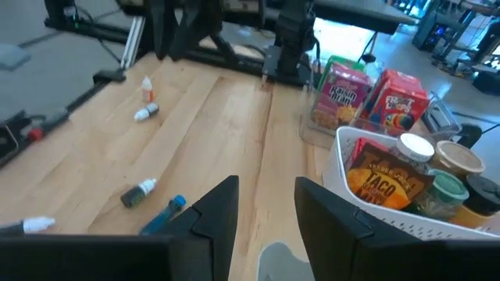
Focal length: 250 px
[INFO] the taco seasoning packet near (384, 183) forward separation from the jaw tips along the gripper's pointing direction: 17 cm
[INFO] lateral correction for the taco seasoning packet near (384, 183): right
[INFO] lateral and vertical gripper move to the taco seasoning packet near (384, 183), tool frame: right by 16 cm, then down by 10 cm
